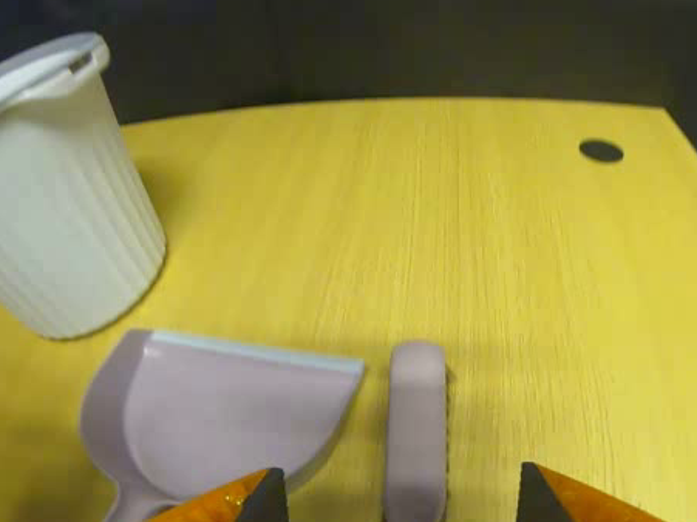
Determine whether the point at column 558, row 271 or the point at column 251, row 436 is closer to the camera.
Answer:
The point at column 251, row 436.
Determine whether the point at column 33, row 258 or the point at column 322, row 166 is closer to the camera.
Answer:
The point at column 33, row 258.
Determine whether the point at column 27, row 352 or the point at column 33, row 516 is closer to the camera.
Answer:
The point at column 33, row 516.
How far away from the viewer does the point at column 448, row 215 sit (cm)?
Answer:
43.5 centimetres.
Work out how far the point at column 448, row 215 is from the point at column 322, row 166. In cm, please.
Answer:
15.7 centimetres.
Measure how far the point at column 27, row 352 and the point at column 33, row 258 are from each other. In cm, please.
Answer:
13.3 centimetres.
